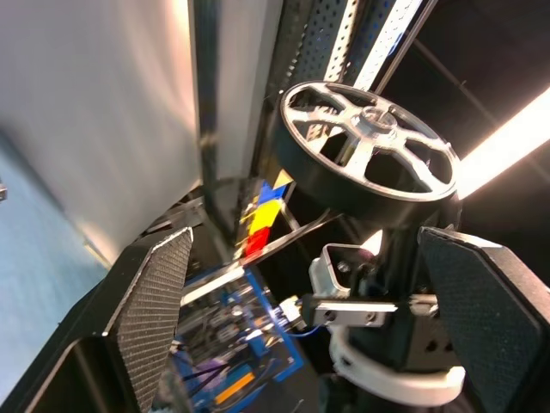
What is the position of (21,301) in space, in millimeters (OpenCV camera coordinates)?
(-318, 117, 420)

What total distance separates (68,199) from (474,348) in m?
0.947

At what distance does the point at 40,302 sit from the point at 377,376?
0.496 metres

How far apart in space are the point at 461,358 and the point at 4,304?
463 mm

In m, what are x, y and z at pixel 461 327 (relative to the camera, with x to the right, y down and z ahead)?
(0.046, 0.029, 0.083)

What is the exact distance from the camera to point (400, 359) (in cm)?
14.1

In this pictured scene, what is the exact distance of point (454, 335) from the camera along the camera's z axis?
0.089 m

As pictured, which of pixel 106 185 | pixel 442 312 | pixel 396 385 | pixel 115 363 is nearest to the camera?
pixel 115 363

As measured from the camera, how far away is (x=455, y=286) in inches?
3.36

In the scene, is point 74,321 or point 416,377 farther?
point 416,377

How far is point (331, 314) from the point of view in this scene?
140 millimetres

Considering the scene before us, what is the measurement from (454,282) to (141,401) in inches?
3.07

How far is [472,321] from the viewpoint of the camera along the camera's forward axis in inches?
3.06

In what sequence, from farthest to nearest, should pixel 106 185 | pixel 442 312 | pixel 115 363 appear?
pixel 106 185
pixel 442 312
pixel 115 363

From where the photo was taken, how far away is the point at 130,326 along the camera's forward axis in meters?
0.064

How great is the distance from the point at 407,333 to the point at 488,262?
76mm

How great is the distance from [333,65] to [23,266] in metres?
0.581

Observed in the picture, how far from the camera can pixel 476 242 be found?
0.284 feet

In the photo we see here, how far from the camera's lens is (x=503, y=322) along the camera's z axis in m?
0.067

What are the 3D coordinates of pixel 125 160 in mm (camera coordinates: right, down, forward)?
(-379, -123, 854)

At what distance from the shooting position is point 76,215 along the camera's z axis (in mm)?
875

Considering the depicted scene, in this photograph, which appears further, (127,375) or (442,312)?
(442,312)

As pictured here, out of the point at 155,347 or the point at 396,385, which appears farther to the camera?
the point at 396,385
